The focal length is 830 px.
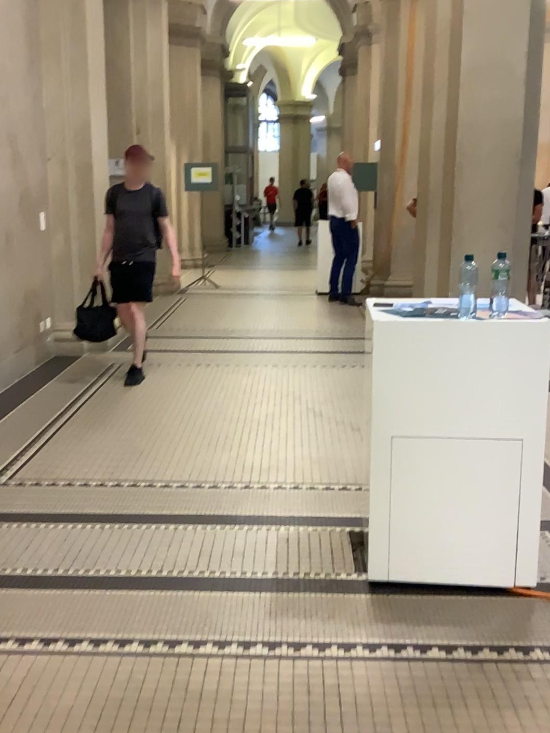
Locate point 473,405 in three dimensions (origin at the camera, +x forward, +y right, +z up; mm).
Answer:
(2866, 683, -133)

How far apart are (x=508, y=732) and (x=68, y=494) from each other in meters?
2.42

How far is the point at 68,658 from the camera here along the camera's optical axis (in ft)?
8.54

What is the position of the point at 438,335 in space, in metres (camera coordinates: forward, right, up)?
(2.85, 0.56, 0.11)

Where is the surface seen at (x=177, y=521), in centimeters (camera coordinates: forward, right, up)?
(368, -43, -69)

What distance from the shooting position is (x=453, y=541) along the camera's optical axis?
2.98 meters

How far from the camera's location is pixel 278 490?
4.09 meters

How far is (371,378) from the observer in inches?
114

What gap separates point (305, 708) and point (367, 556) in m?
0.80

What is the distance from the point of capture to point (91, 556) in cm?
331

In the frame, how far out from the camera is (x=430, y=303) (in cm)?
302

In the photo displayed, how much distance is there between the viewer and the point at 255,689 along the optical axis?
2.45 meters

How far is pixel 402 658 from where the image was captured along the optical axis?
260cm

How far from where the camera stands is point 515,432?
2.87 metres

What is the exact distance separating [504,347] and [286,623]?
119cm
